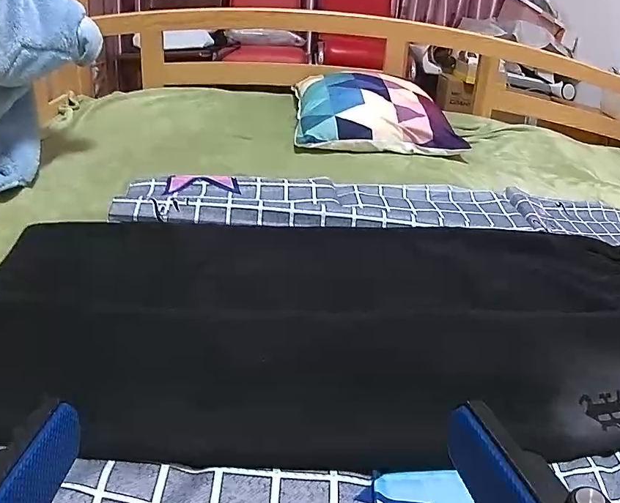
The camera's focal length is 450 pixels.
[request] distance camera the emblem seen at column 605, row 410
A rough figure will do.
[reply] 368 mm.
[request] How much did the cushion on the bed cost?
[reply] I can't tell the cushion's price from the photo.
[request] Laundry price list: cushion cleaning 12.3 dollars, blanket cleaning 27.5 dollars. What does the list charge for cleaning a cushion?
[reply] The list charges 12.3 dollars for cleaning a cushion.
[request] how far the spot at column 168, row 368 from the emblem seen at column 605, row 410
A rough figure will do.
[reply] They're about 432 mm apart.
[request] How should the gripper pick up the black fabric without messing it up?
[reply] Pinch the folded layers together and lift slowly.
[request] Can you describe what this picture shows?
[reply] A folded black cloth item lies on grey checked fabric on a bed with a green cover, with a colourful geometric cushion and a light blue plush item behind it and two blue gripper fingers in front.
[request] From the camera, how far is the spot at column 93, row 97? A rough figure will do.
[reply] Close to 1154 mm.
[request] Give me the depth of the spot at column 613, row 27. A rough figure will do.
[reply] Its depth is about 1576 mm.
